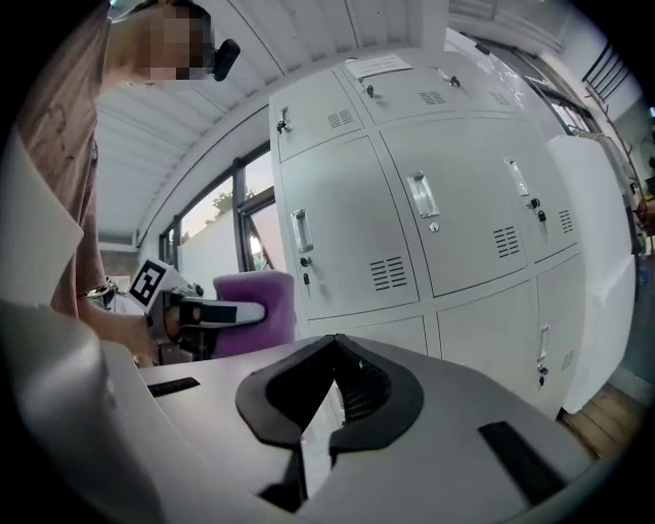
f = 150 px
Input: How far does point (297, 264) lie from the point of view of this shot? Tell me briefly.
Output: Estimated at 37.0 cm.
Input: Please give distance of point (282, 313) from point (238, 305). Tell me briefly.
Output: Somewhere around 5.5 cm.
Input: How far does the camera sit from point (223, 231)? Tell me briefly.
Output: Roughly 147.3 cm.
Input: Which of these two is further from the camera: point (398, 262), point (238, 305)? Answer in a sentence.
Output: Point (398, 262) is further.
Input: Tell me which of point (333, 299) and point (282, 313) sits nearer to the lens. Tell me briefly.
Output: Point (282, 313).
